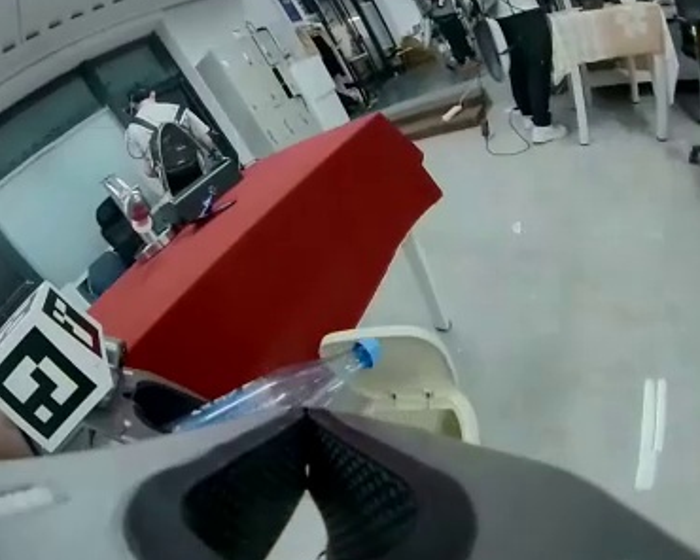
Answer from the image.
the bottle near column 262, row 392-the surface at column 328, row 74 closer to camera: bottle near column 262, row 392
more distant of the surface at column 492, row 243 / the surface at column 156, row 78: surface at column 156, row 78
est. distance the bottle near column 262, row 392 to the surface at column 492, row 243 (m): 1.29
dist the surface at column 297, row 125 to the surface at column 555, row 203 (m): 2.72
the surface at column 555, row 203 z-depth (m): 1.25
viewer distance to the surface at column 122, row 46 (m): 2.01
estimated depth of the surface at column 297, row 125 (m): 2.98
